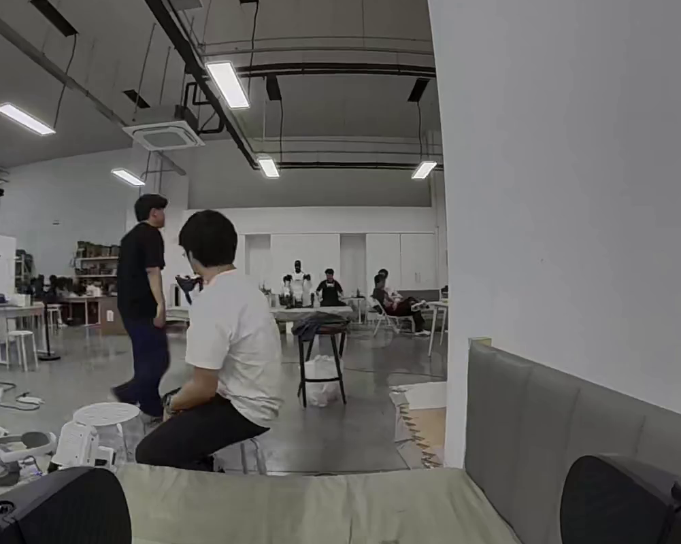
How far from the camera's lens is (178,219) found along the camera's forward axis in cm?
841.5

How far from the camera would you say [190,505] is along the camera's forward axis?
2.589ft

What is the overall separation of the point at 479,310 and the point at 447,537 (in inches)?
27.02

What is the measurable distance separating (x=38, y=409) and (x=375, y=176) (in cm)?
784.8

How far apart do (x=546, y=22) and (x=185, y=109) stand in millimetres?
5608

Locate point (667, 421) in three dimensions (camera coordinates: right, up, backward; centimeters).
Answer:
(39.2, -17.9, -33.1)

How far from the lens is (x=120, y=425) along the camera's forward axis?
4.654 ft

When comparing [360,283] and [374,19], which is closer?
[374,19]

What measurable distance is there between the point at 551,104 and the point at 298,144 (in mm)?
9074

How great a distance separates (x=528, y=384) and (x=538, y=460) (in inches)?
5.89

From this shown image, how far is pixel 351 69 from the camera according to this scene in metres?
4.537

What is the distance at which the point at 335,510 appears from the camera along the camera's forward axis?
2.657ft

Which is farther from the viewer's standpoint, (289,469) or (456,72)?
(289,469)

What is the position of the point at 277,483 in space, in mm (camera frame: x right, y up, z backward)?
(-174, -574, -943)

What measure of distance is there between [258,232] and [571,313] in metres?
8.048

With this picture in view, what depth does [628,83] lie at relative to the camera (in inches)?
17.81

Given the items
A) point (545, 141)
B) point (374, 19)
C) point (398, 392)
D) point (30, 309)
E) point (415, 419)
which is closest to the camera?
point (545, 141)

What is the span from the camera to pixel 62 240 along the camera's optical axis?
25.916ft

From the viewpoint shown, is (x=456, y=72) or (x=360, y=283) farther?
(x=360, y=283)

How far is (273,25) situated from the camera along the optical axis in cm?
560.9

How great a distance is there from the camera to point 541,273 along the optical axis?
0.784 m

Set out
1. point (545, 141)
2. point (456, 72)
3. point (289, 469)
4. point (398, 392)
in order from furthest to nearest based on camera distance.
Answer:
point (398, 392) → point (289, 469) → point (456, 72) → point (545, 141)

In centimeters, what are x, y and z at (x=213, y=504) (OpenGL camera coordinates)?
(-31.5, -57.0, -80.8)
